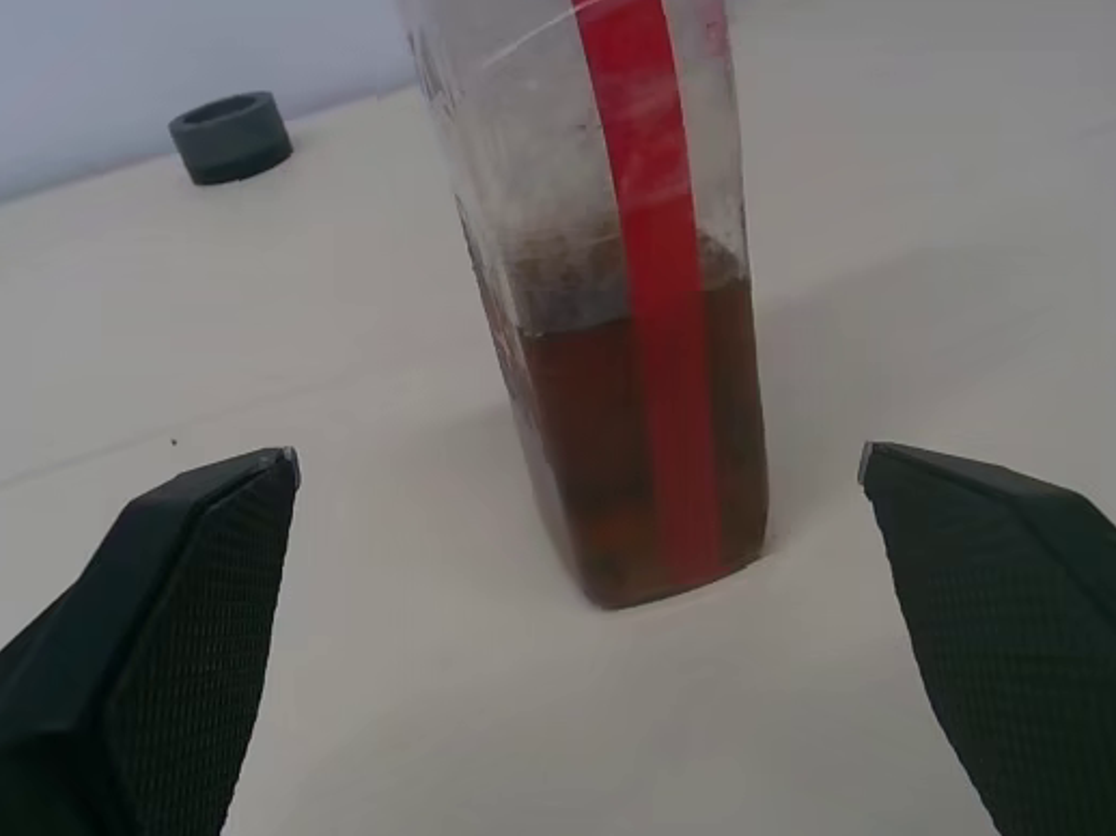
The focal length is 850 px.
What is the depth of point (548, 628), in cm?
17.7
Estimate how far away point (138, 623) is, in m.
0.063
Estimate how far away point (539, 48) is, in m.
0.120
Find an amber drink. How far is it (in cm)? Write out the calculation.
Location: (569, 416)
Opposite edges: (468, 246), (744, 216)
Size in the image = sqrt((744 - 468)**2 + (246 - 216)**2) = 278 px
True size ~ 4.7 cm
Distance from the camera = focal length * true size / size in the image = 850 * 4.7 / 278 = 14.4 cm
